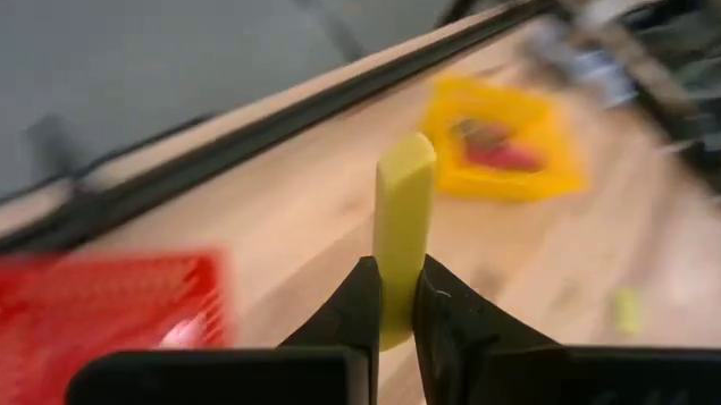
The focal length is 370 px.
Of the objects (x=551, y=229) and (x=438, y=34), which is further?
(x=438, y=34)

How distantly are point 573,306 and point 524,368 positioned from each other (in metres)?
0.383

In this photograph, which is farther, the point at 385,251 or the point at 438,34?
the point at 438,34

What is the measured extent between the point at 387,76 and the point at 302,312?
0.847 feet

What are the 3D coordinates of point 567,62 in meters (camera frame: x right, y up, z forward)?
(0.295, 0.199, 0.520)

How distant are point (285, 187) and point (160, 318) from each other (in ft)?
0.448

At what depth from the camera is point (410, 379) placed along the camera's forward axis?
0.888 ft

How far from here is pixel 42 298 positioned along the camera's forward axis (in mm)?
182

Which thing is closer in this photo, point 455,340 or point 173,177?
point 455,340

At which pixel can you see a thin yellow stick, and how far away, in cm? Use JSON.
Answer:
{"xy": [403, 219], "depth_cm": 8.6}

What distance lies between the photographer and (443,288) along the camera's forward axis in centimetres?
8.0

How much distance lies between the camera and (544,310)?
34.6 centimetres

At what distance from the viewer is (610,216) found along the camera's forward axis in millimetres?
450

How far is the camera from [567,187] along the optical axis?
1.158 feet

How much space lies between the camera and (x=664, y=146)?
58.4cm

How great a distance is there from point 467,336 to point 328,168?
276 millimetres

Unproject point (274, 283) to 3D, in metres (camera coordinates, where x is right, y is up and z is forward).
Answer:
(-0.062, -0.058, 0.266)

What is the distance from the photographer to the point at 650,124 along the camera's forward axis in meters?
0.602
